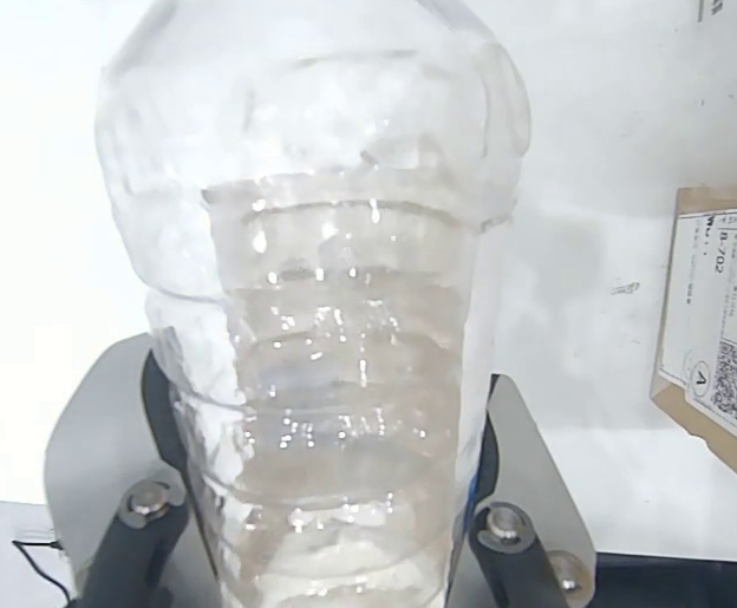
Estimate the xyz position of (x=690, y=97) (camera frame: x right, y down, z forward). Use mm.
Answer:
(142, -91, 266)

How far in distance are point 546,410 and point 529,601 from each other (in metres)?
0.234

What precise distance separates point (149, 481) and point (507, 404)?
0.250 feet

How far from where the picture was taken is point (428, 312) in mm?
84

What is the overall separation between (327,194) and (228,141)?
14 millimetres

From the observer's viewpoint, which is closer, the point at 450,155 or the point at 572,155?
the point at 450,155

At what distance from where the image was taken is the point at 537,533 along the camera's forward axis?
0.091m

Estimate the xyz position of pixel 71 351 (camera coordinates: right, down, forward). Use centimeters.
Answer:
(-17.3, 2.6, 31.7)

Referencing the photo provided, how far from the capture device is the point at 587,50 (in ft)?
0.883

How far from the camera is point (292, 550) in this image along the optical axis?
0.294ft

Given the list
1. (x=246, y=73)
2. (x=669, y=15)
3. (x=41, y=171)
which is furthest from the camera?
(x=41, y=171)

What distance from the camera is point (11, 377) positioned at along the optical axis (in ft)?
1.060

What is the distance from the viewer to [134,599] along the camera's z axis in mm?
70

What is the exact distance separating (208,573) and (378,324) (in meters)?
0.052

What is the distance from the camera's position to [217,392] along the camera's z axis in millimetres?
83

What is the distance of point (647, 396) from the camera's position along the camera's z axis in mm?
291

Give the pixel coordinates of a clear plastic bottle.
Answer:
(308, 209)

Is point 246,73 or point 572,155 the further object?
point 572,155
